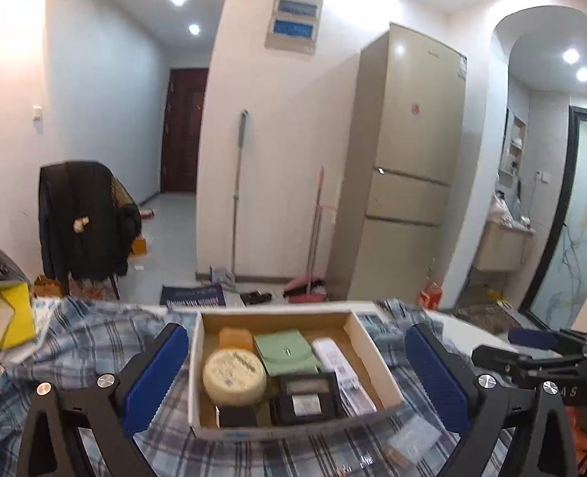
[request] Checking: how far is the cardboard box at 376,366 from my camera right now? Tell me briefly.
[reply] The distance from the camera to the cardboard box at 376,366 is 0.312m.
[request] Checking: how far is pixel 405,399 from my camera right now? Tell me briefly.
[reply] The distance from the camera to pixel 405,399 is 0.284m.
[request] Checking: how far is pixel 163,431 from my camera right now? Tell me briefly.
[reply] The distance from the camera to pixel 163,431 is 0.201m.
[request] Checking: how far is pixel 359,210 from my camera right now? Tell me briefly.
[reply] The distance from the camera to pixel 359,210 is 1.380m.
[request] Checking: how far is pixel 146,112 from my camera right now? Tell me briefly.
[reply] The distance from the camera to pixel 146,112 is 2.902m.
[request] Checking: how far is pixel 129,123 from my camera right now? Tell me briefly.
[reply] The distance from the camera to pixel 129,123 is 2.519m.
